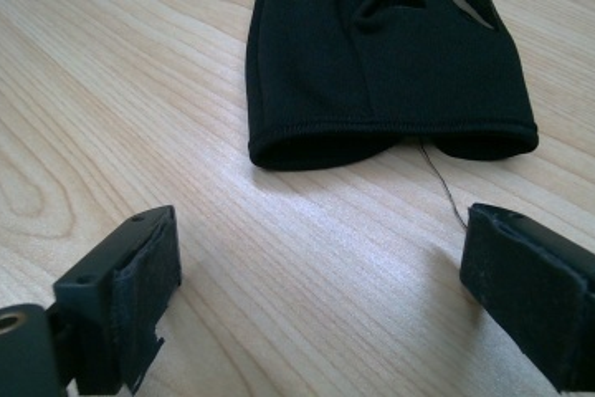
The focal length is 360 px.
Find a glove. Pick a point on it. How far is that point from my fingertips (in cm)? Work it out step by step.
Where the fingertips would meet: at (317, 219), depth: about 11.2 cm
Glove: at (372, 71), depth: about 11.9 cm
Forward = object depth - fingertip depth = 11.9 - 11.2 = 0.7 cm
Right of the fingertips: about 1.9 cm
Down from the fingertips: about -4.9 cm
Straight-line distance = sqrt(forward^2 + right^2 + down^2) = sqrt(0.7^2 + 1.9^2 + (-4.9)^2) = 5.3 cm
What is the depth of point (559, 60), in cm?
14.5
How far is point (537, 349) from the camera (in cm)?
6.7
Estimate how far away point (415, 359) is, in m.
0.09
